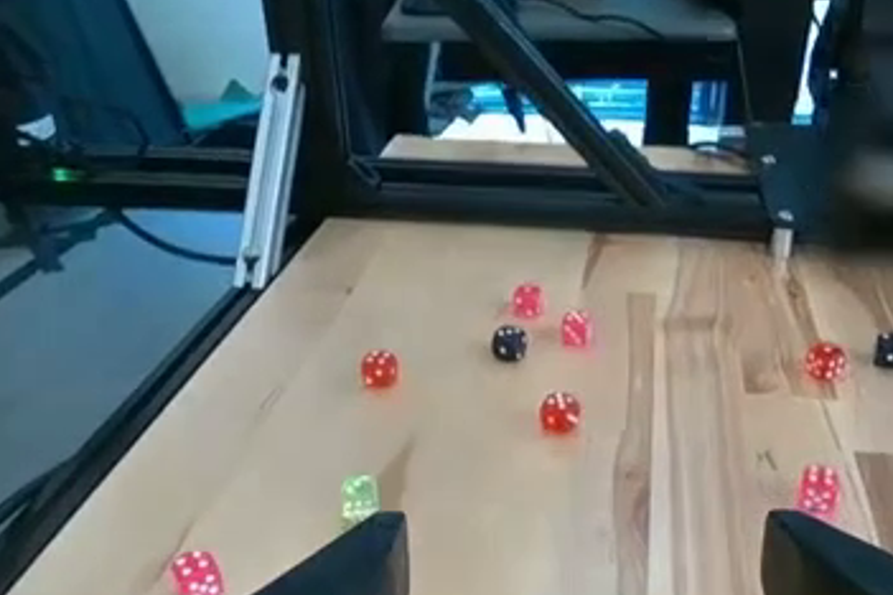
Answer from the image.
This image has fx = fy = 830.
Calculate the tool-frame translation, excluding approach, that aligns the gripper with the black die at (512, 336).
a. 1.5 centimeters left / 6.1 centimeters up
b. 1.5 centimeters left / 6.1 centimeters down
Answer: b
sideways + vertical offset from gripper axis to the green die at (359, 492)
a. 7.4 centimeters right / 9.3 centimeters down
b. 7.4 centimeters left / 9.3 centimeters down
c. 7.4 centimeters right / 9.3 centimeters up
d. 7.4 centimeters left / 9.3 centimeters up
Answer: b
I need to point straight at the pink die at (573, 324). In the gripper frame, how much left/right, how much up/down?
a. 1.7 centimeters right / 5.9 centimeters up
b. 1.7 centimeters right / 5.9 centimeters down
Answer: b
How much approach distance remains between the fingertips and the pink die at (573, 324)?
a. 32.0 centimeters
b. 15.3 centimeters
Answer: a
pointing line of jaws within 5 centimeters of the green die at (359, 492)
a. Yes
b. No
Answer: b
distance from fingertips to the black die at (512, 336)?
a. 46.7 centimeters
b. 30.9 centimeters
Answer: b
